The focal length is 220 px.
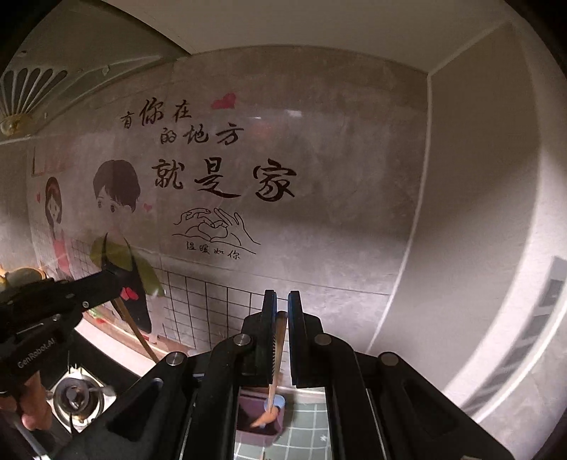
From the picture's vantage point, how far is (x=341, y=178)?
26.8cm

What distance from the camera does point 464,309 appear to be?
0.14 m

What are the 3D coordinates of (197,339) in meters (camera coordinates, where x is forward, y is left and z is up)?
(0.406, 0.180, -0.212)

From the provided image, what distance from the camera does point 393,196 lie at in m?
0.26

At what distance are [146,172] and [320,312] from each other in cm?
37.5

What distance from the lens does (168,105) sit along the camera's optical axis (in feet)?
0.87

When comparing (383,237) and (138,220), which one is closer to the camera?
(383,237)

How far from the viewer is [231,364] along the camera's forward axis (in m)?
0.06

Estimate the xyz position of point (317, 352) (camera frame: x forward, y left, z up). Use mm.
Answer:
(74, -13, -43)

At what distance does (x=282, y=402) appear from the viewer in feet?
1.04

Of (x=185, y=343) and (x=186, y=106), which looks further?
(x=185, y=343)

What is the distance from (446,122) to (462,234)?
0.14 m

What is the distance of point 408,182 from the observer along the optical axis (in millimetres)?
253

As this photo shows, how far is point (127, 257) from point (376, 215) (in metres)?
0.46

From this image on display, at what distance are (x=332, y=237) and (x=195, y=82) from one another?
31.4 centimetres

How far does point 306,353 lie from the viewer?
74 millimetres

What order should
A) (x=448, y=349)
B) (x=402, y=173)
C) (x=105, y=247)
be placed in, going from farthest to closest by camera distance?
(x=105, y=247)
(x=402, y=173)
(x=448, y=349)

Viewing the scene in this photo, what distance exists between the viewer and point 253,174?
28.3cm

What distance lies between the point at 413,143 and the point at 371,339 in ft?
1.07

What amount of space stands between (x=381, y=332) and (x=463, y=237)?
229mm

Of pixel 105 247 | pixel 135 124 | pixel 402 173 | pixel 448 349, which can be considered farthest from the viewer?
pixel 105 247

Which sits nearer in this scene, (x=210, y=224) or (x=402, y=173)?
(x=402, y=173)

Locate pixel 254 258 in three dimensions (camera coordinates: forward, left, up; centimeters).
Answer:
(32.3, 4.1, -2.8)
